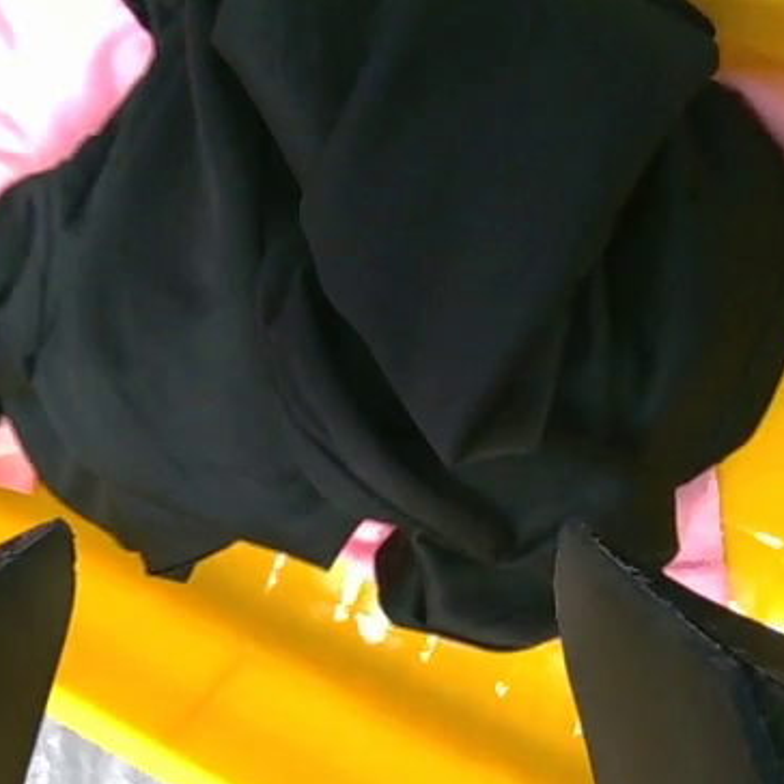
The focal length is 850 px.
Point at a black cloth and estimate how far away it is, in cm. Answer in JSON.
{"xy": [425, 250], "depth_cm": 15.9}
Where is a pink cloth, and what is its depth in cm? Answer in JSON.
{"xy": [29, 48], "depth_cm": 25.9}
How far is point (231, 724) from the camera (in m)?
0.255
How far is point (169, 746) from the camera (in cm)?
24.3
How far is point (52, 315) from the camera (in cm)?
22.0
